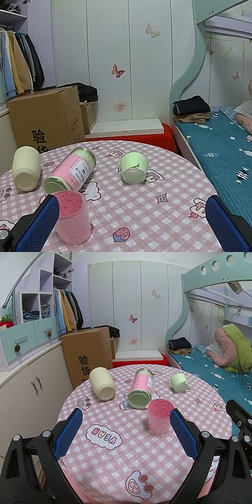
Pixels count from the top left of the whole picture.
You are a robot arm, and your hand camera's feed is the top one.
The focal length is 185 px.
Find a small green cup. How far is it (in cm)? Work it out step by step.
Location: (134, 167)
Endpoints: (134, 151), (134, 184)
Apparent size = 184 − 151 = 33 px
Real size ≈ 7.0 cm
Depth = focal length × real size / apparent size = 185 × 7.0 / 33 = 39.2 cm
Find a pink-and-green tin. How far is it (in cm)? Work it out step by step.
Location: (70, 170)
Endpoints: (59, 164), (82, 186)
Apparent size = √((82 − 59)² + (186 − 164)²) = 32 px
Real size ≈ 6.4 cm
Depth = focal length × real size / apparent size = 185 × 6.4 / 32 = 37.0 cm
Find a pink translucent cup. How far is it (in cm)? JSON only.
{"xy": [73, 218], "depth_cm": 23.0}
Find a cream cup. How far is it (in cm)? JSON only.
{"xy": [25, 167], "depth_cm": 36.0}
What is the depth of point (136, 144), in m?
0.572
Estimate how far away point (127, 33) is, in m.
1.469
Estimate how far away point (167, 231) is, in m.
0.271
